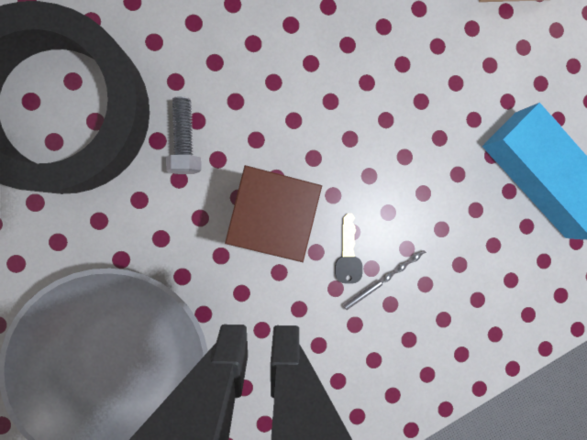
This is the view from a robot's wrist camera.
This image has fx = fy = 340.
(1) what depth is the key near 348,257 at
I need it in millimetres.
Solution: 235 millimetres
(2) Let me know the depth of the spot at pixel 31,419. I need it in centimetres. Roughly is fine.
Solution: 20 centimetres
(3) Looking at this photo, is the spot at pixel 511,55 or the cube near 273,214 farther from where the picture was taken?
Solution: the spot at pixel 511,55
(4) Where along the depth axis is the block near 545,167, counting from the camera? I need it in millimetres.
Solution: 226 millimetres
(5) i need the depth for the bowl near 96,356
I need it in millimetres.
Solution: 220 millimetres
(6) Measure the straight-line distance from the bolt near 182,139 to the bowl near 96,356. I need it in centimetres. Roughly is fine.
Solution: 15 centimetres
